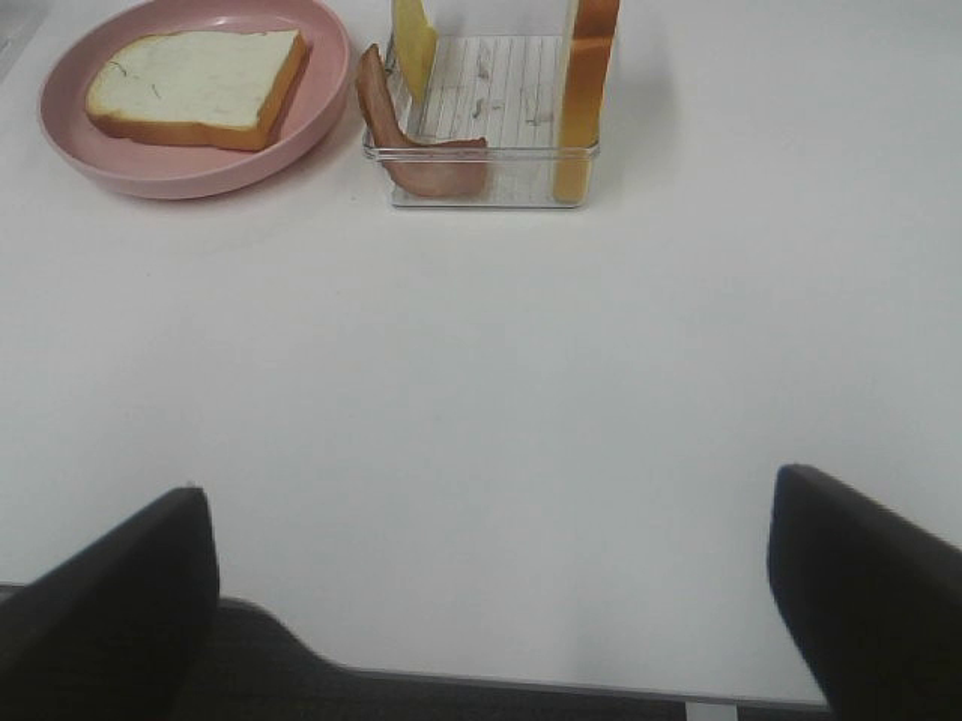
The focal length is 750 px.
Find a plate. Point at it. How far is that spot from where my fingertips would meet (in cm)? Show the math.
Where the fingertips would meet: at (482, 528), depth: about 12.0 cm
Plate: at (125, 165), depth: about 47.8 cm
Ahead = object depth - fingertip depth = 47.8 - 12.0 = 35.8 cm
Right of the fingertips: about -22.4 cm
Down from the fingertips: about -13.7 cm
Distance = sqrt(ahead^2 + right^2 + down^2) = sqrt(35.8^2 + (-22.4)^2 + (-13.7)^2) = 44.4 cm
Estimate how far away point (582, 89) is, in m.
0.379
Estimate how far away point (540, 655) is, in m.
0.306
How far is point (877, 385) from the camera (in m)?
0.363
